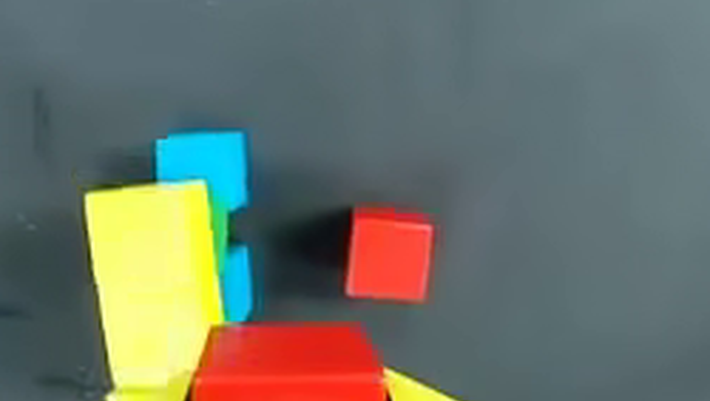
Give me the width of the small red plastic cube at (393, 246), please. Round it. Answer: Close to 0.03 m.
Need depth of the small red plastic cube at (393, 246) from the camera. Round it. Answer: It's about 0.22 m away.
